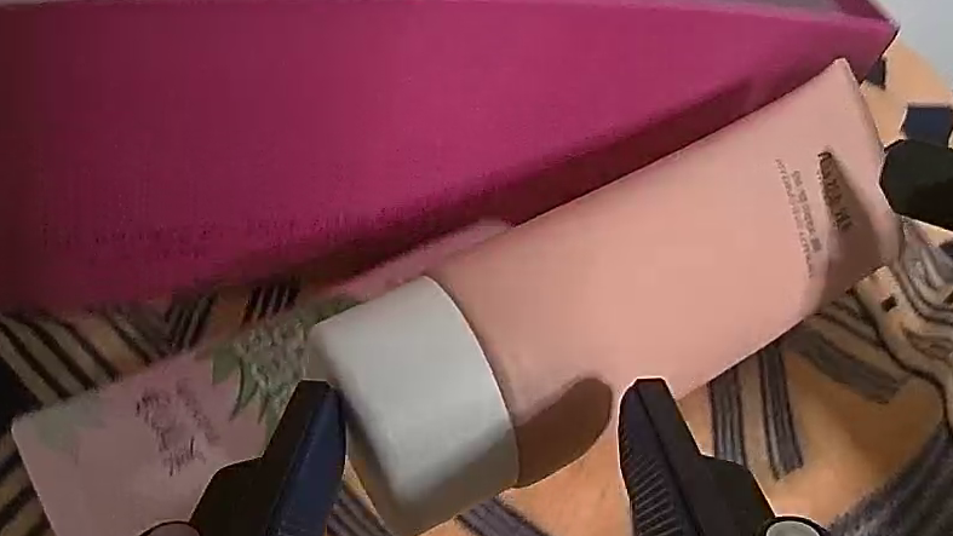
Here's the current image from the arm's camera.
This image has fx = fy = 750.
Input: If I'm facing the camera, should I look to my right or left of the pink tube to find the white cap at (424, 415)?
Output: Right.
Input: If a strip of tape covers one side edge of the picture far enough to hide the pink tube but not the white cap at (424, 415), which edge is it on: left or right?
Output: Right.
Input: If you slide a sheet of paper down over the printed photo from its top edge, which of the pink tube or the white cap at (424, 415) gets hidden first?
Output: The pink tube.
